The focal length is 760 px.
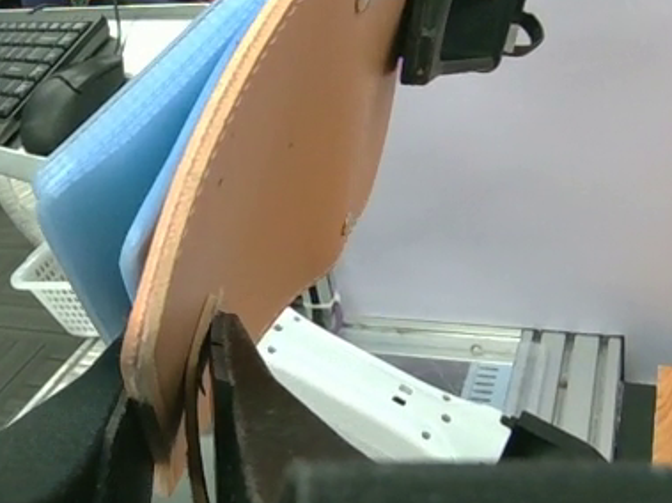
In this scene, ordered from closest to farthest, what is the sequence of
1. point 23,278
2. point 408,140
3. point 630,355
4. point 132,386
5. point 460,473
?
point 460,473 < point 132,386 < point 408,140 < point 630,355 < point 23,278

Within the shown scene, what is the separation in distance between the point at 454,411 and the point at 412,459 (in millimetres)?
42

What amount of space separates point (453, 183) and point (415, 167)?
3.7 cm

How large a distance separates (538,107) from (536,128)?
0.066 ft

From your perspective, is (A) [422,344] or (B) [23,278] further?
(B) [23,278]

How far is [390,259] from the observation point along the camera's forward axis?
0.811 meters

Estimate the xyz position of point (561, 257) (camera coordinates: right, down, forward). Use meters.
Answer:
(0.205, 0.005, 0.749)

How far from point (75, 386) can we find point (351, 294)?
0.756m

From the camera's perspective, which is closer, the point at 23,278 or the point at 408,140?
the point at 408,140

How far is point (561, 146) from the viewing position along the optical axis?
2.258ft

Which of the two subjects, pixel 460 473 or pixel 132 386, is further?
pixel 132 386

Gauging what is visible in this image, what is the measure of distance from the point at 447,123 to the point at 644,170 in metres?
0.165

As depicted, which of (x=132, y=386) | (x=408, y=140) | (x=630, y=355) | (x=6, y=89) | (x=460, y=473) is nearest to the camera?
(x=460, y=473)

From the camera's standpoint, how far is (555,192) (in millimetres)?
714

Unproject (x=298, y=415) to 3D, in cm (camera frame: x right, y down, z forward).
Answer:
(-0.5, 2.0, 9.5)

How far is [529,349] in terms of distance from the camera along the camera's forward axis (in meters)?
0.778

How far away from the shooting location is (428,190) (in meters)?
0.755

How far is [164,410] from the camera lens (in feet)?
0.370

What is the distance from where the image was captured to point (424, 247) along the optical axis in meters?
0.789

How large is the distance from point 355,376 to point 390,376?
0.077 feet

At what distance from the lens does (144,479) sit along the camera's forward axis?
11.1 cm

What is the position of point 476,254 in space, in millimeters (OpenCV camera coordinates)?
(133, 2, 776)

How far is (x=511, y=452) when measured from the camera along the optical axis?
0.470 metres
